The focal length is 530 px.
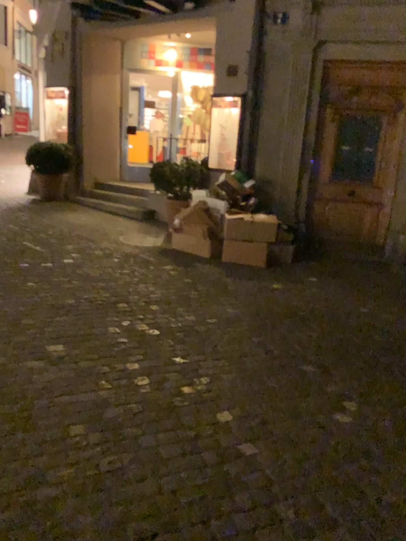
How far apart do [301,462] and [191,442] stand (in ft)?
1.65

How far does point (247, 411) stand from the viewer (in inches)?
112

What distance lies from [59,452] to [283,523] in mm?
984

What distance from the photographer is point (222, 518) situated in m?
1.99

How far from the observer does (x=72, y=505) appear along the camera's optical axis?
198 cm

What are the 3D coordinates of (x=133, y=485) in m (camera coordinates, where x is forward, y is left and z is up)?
(2.14, 0.28, -0.87)

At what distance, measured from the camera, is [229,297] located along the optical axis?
4867 mm

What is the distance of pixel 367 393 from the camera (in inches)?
127

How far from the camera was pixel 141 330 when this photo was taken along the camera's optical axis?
3837 mm

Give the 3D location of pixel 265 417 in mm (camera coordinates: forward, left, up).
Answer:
(2805, -330, -770)

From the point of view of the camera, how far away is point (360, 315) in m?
4.80

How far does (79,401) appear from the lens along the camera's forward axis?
2.75m

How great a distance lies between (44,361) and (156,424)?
37.5 inches

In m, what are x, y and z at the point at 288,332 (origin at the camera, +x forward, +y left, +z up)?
(4.17, -0.67, -0.49)

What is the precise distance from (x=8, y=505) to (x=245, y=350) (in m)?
2.06

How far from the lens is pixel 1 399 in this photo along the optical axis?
2708 mm
